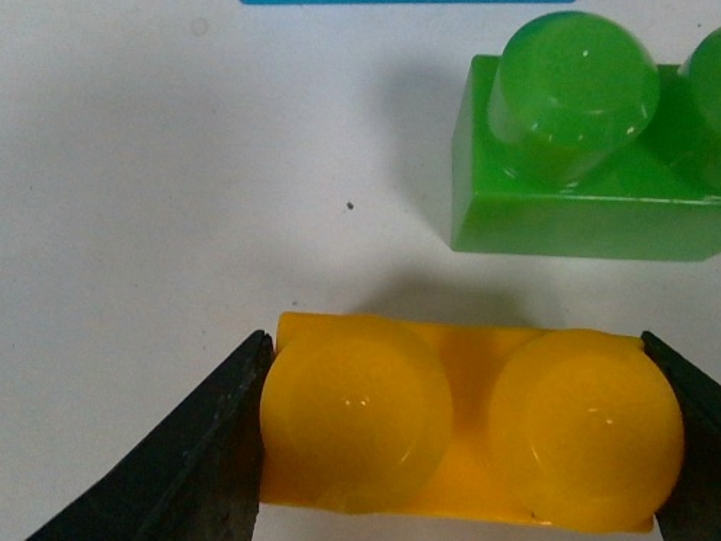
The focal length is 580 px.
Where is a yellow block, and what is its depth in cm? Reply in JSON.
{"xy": [510, 425], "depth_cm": 7.8}
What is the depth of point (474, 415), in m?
0.089
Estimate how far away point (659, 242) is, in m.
0.126
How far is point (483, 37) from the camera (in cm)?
16.1
